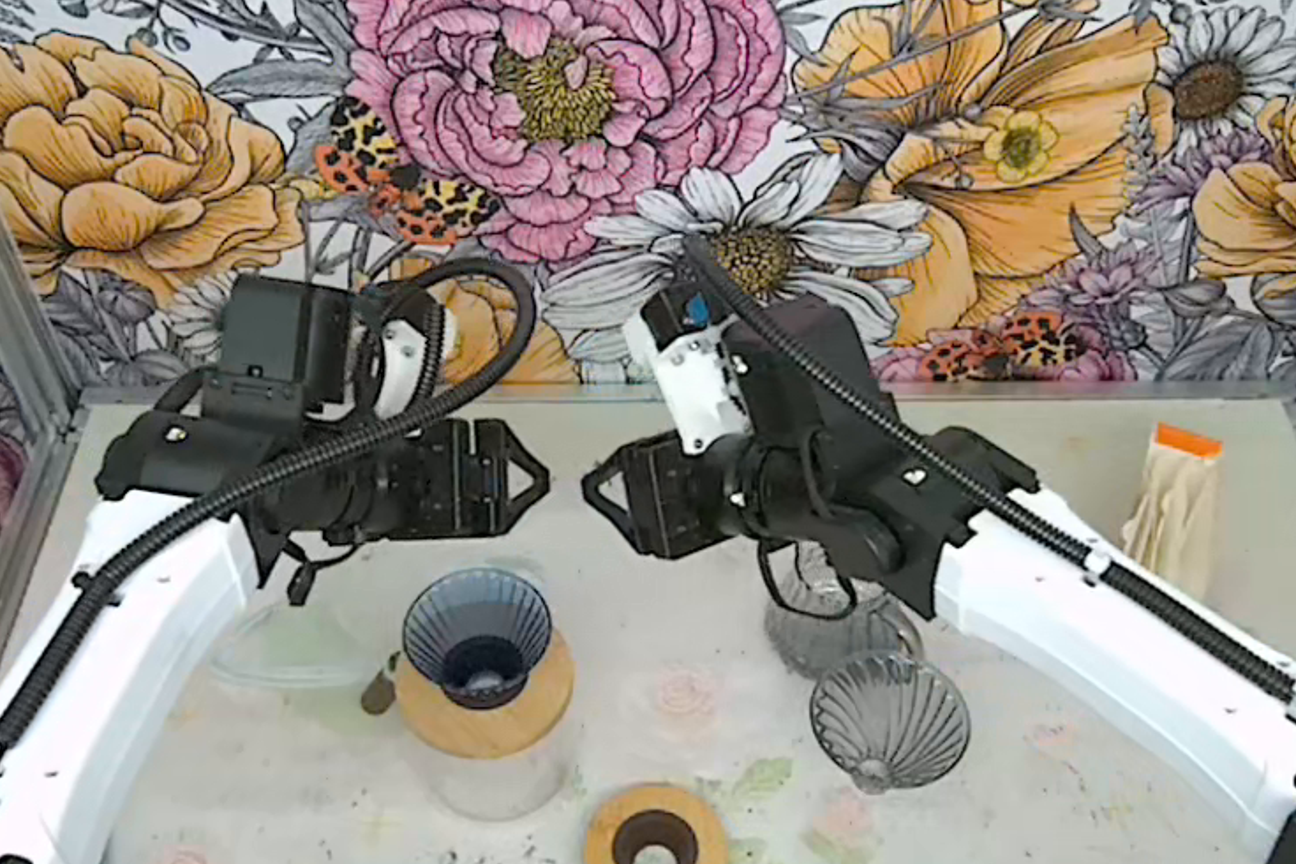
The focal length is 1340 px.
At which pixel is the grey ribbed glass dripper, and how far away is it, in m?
(891, 722), 0.976 m
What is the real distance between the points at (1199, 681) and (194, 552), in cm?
40.7
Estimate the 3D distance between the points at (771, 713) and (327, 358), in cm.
49.9
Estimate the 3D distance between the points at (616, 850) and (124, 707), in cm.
48.5
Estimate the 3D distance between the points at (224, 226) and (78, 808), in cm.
76.9
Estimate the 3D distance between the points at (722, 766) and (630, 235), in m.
0.460
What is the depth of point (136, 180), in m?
1.103
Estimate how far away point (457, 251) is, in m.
1.161
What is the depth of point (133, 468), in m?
0.583
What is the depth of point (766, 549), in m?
0.753
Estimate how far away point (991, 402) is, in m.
1.275
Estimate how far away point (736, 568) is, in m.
1.130
